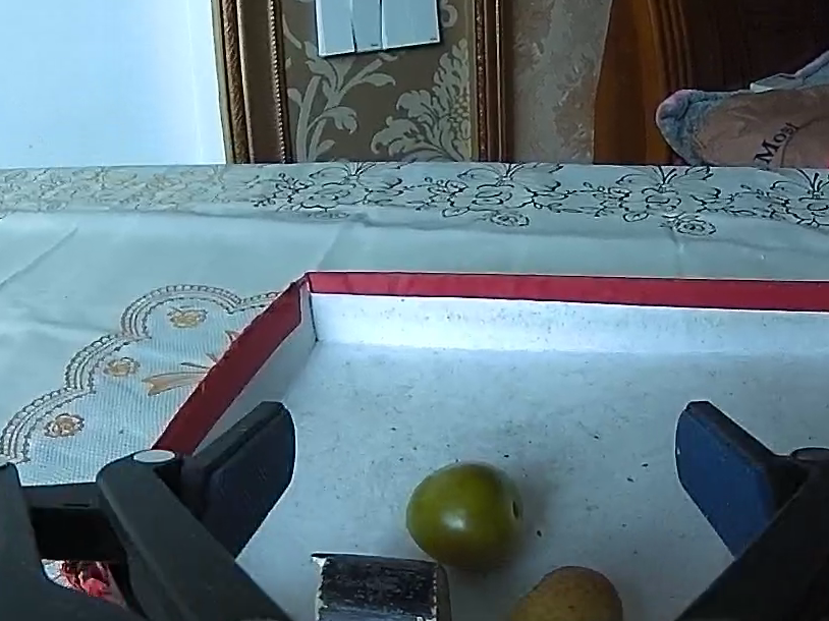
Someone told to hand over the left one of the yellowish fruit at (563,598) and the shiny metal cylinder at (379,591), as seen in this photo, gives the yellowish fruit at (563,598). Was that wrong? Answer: yes
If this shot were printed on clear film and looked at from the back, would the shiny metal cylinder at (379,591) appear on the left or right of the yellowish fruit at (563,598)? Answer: right
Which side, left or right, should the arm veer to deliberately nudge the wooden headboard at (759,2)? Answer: right
